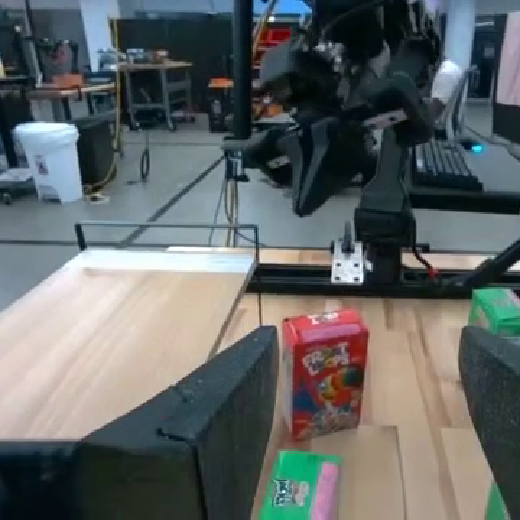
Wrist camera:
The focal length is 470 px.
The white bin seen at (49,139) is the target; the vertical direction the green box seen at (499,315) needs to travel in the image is up.
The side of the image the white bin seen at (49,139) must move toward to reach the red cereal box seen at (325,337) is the right.
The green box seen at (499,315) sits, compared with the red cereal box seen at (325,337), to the right in the photo.
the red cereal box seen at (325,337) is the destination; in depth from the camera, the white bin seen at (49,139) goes closer
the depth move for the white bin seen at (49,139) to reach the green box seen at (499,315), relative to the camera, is closer
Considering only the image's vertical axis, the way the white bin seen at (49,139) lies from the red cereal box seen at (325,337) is up.
